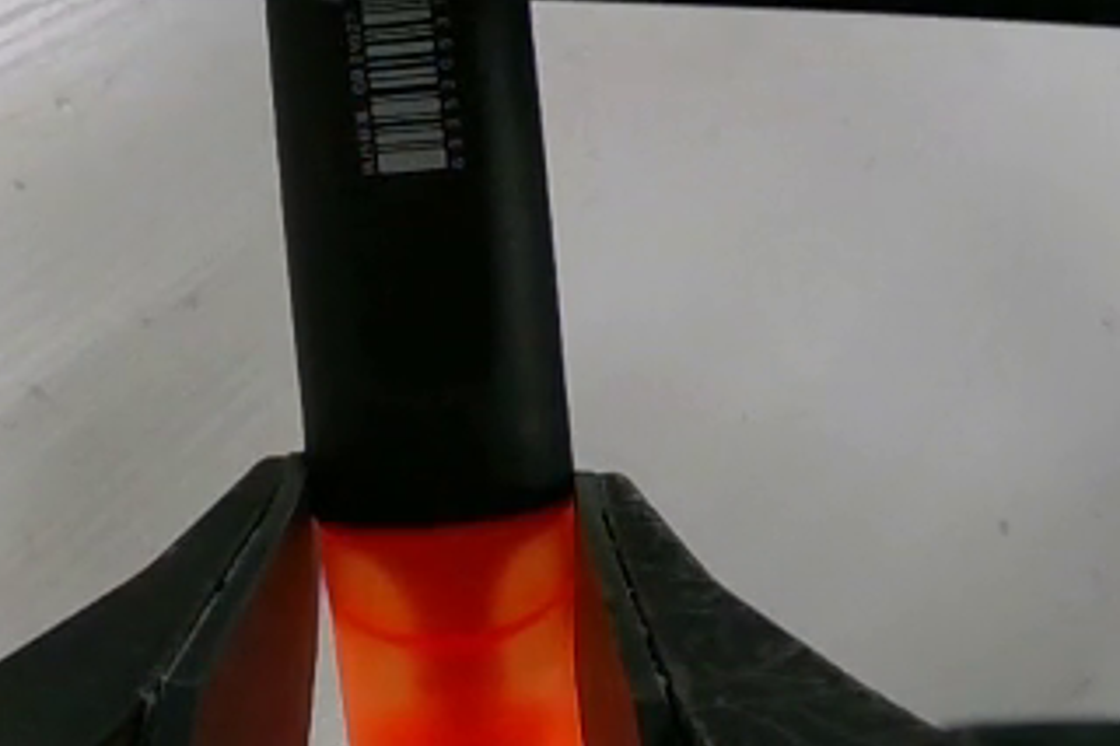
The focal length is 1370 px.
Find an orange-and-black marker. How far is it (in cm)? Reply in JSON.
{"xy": [414, 204], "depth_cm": 13.2}
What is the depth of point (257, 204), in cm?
28.1
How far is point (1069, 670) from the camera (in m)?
0.392
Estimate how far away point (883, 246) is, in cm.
38.3
